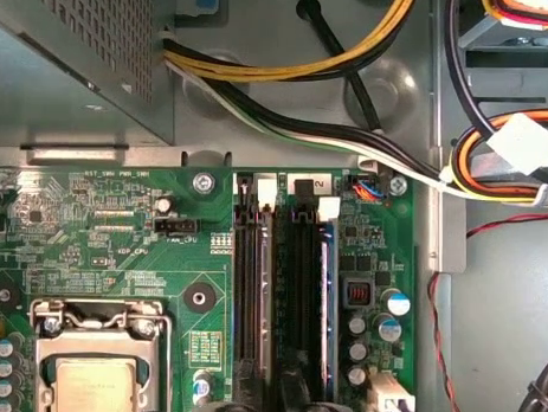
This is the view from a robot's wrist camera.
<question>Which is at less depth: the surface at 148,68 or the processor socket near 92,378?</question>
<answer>the surface at 148,68</answer>
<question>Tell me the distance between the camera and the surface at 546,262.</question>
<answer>about 19.7 centimetres</answer>
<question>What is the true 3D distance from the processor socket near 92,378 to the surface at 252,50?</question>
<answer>about 14.0 centimetres</answer>
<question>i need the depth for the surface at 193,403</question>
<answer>about 17.5 centimetres</answer>
